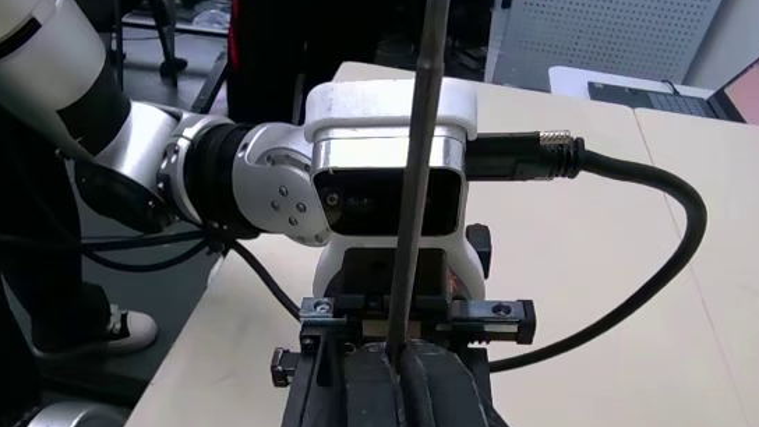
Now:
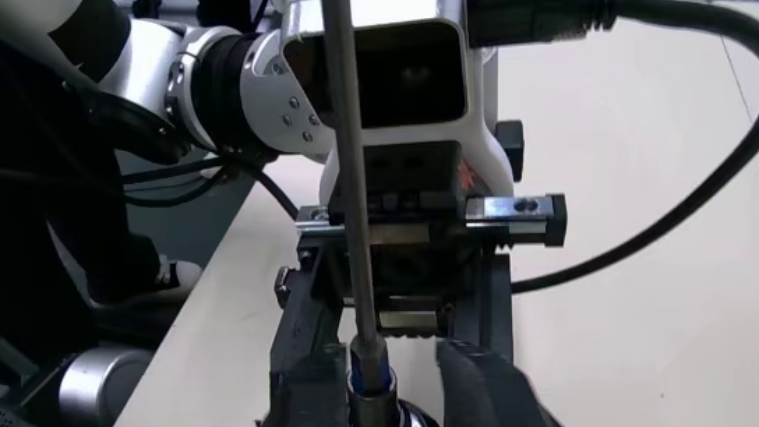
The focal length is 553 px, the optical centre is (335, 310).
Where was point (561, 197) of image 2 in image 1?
[530, 303]
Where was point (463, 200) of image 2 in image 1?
[450, 302]
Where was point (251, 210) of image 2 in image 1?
[225, 276]
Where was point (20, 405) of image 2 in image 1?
out of view
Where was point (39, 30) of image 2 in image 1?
[49, 106]
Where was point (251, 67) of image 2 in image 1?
[244, 156]
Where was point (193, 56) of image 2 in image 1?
[188, 139]
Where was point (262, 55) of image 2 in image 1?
[256, 146]
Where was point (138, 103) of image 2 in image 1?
[132, 178]
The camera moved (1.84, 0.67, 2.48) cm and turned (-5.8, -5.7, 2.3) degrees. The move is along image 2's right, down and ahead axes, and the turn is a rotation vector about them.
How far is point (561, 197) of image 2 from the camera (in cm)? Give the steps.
Match in image 1: (530, 303)
Lens distortion: small
With the camera's turn undone = (530, 303) rotated by (5.8, 5.7, -2.3) degrees = (594, 236)
Shift in y = 236 - 197 = 39 px
Pixels from centre = 236 - 310 = -74 px
Depth = (focal length × move down - pixels from centre × move ahead) / shift = (553 × 0.67 - (-74) × 2.48) / 39 = (370.51 - (-183.52)) / 39 = 554.03 / 39 = 14.2 cm
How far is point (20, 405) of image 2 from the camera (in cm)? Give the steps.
Match in image 1: out of view, so can't triangulate
Depth by eye ≈ 40.4 cm
